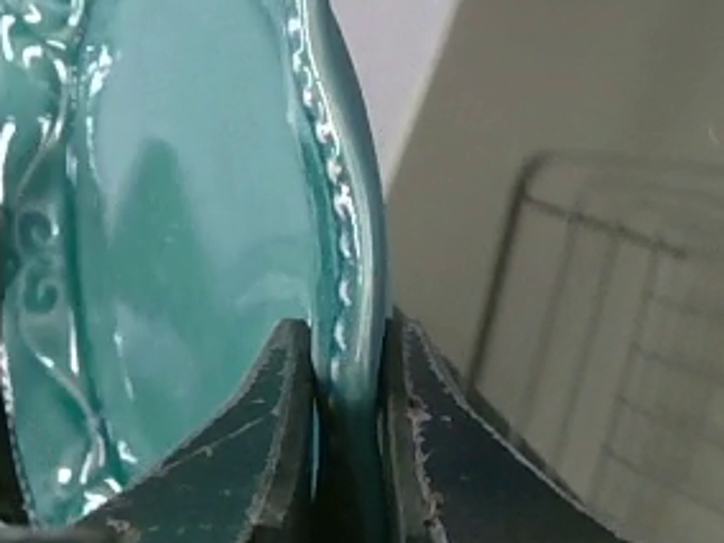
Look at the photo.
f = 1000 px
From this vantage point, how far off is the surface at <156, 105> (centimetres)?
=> 21.8
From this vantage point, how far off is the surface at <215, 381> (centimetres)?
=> 20.8
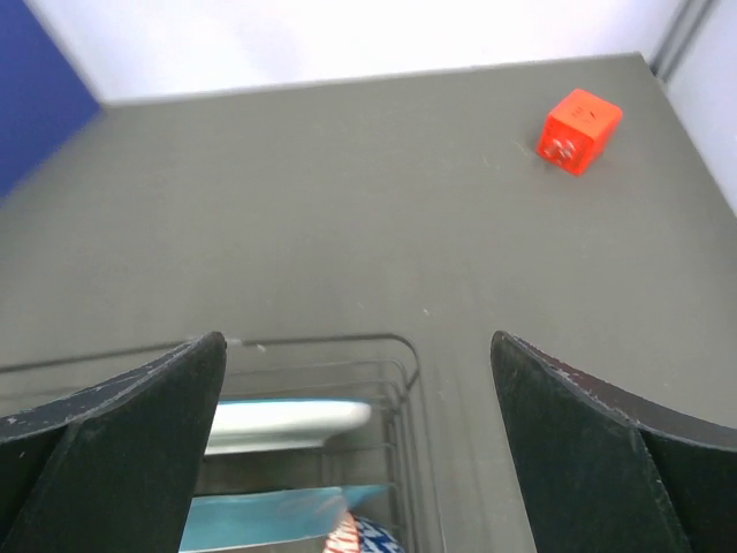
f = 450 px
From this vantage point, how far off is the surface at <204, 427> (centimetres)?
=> 13.0
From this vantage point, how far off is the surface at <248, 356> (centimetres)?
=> 44.4
